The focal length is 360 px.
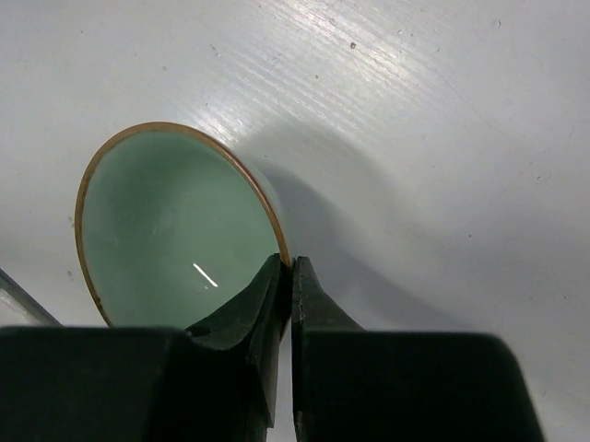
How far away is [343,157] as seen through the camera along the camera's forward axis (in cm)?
18.7

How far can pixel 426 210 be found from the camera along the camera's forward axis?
0.180 metres

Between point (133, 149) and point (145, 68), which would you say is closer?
point (133, 149)

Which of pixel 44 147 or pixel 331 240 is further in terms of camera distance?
pixel 44 147

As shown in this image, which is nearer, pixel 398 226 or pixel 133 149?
pixel 133 149

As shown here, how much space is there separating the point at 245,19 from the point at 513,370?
20.2cm

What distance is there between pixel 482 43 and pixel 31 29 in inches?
10.52

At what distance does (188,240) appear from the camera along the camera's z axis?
0.667 ft

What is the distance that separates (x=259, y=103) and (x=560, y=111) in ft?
0.464

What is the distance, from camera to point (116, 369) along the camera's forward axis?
0.104ft

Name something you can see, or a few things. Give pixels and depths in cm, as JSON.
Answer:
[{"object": "teal-inside bowl", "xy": [174, 231], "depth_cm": 20.1}]

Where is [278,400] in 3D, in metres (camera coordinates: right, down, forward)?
(-0.015, 0.115, 0.229)

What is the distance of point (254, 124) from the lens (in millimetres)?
198

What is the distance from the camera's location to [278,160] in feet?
0.649

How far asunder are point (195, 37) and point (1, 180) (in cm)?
19.2

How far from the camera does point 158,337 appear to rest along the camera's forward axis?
35 millimetres

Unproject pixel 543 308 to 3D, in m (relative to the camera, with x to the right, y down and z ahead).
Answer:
(0.116, 0.043, 0.172)

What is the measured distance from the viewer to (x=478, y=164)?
6.65 inches
